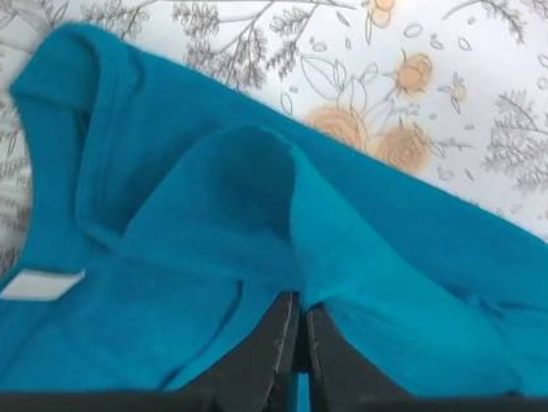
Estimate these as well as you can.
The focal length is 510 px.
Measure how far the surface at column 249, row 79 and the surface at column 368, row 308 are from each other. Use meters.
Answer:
Roughly 0.118 m.
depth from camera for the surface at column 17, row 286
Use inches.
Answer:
Roughly 8.1 in.
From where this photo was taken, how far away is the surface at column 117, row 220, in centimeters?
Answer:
Approximately 21.9 cm.
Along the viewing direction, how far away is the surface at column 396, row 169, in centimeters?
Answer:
Approximately 26.0 cm.
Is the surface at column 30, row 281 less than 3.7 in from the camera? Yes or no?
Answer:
no
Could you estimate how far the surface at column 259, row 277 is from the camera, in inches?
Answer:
Close to 9.6 in.
